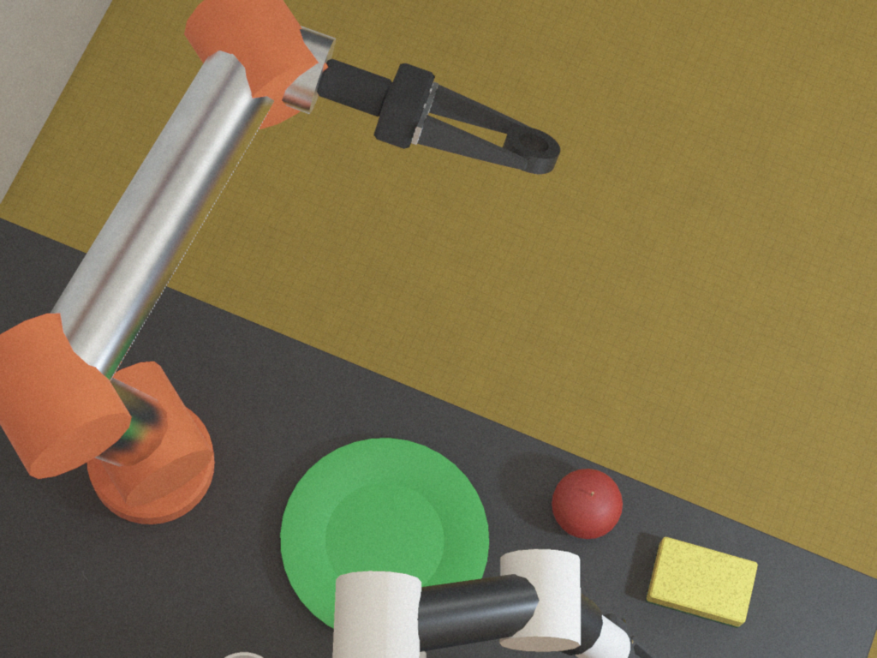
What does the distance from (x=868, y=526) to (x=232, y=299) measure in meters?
1.07

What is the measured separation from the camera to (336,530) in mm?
2075

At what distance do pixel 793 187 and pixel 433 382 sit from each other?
69.9 centimetres

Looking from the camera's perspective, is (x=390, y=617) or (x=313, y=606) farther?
(x=313, y=606)

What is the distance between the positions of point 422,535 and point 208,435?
10.27 inches

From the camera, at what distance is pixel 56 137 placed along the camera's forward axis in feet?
10.14

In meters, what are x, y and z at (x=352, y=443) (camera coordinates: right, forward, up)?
(-0.096, 2.100, -0.128)

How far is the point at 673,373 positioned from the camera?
3012 millimetres

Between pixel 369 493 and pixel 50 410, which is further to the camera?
pixel 369 493

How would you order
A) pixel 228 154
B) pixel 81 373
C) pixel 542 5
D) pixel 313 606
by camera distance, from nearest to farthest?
1. pixel 81 373
2. pixel 228 154
3. pixel 313 606
4. pixel 542 5

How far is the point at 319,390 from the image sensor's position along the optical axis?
213.4 cm

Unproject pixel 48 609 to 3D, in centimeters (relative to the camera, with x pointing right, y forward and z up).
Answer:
(-42.1, 203.0, -30.3)

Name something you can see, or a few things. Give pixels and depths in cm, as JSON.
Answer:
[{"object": "sponge", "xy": [701, 582], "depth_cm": 205.0}]

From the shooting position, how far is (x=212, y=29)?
6.129 feet

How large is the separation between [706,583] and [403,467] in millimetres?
356

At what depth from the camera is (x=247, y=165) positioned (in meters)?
3.09

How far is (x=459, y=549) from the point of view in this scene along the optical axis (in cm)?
207.0

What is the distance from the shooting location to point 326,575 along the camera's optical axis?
2054mm
